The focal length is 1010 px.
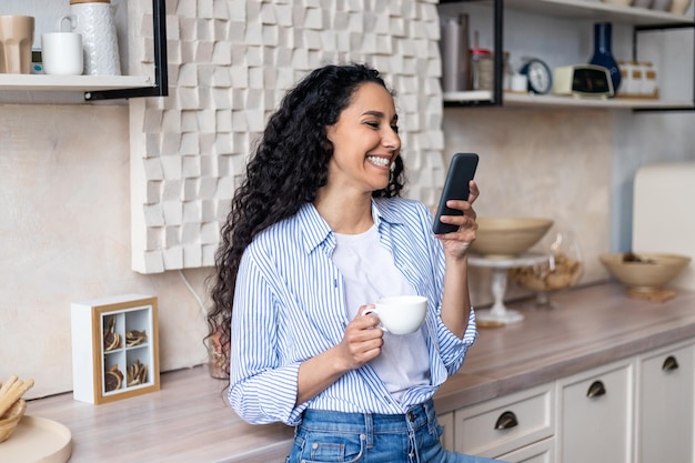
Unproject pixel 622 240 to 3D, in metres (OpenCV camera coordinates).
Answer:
(1.02, 0.03, 3.74)

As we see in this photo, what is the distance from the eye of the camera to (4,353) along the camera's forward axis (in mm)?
2074

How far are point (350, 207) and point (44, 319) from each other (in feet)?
2.36

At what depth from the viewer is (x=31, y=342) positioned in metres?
2.11

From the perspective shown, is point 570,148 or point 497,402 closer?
point 497,402

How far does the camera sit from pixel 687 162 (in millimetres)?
3580

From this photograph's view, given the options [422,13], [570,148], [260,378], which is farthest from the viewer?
[570,148]

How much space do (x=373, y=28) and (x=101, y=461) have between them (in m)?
1.38

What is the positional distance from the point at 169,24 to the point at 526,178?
1.49 metres

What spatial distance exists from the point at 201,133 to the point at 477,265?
3.32 ft

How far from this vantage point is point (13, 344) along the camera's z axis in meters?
2.09

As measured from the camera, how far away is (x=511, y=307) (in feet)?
10.4

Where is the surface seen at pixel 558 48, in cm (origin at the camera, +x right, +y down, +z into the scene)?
(71, -61, 337)

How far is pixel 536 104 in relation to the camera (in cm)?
297

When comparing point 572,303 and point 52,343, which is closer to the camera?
point 52,343

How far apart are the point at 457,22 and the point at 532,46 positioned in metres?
0.49

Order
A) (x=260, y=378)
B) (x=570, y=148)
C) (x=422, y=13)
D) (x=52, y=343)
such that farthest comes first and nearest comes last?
(x=570, y=148), (x=422, y=13), (x=52, y=343), (x=260, y=378)

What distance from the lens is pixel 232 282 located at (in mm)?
1974

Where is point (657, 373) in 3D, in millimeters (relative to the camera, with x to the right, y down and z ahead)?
(868, 398, 2814)

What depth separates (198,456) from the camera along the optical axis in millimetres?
1761

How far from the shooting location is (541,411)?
7.98 ft

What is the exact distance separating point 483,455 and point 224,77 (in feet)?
3.42

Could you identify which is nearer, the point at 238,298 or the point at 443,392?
the point at 238,298
